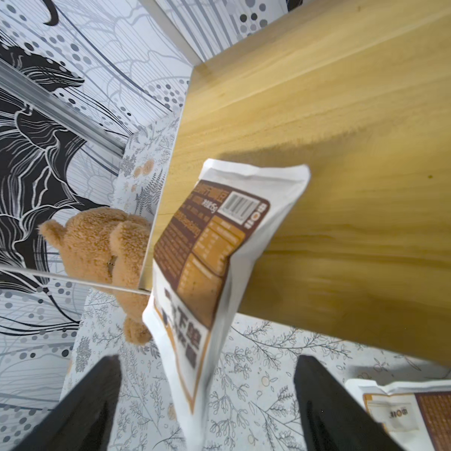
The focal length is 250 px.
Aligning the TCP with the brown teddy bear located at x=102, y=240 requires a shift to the left.
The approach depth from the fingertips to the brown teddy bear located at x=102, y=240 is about 26.1cm.
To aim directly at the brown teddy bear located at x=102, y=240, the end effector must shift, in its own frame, down.
